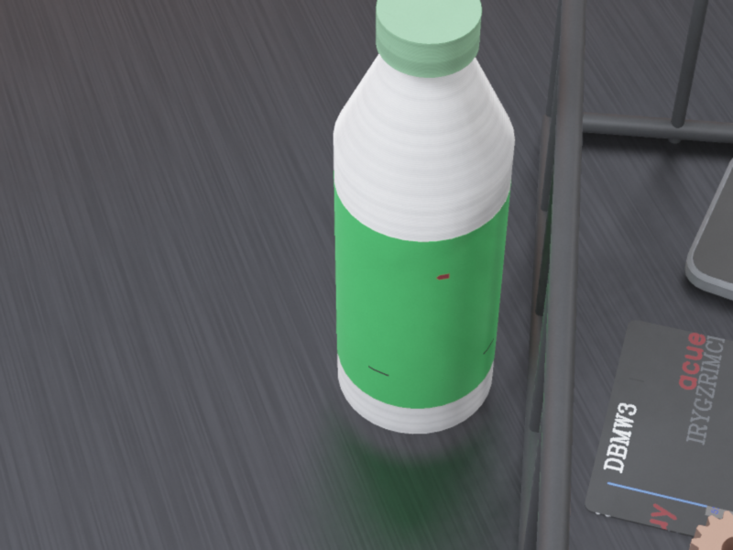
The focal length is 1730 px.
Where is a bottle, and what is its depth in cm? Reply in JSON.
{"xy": [421, 221], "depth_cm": 52.1}
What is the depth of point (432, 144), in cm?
50.6
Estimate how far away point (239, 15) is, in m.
0.75
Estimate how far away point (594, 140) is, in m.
0.70
